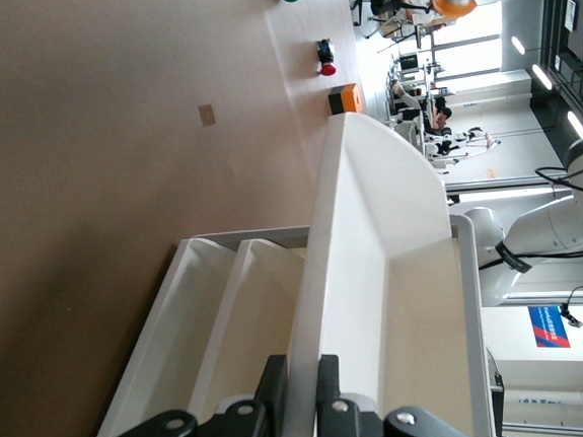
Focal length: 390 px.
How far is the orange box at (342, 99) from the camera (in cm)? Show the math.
Real size ≈ 7.8 cm
Opposite edges: (330, 102), (360, 97)
Size in pixels = √((360 - 330)² + (102 - 97)²) = 30 px
Distance from the camera = focal length · real size / size in pixels = 390 · 7.8 / 30 = 101.4 cm
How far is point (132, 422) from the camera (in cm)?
31.2
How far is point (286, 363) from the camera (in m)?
0.155
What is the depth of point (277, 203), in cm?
65.1
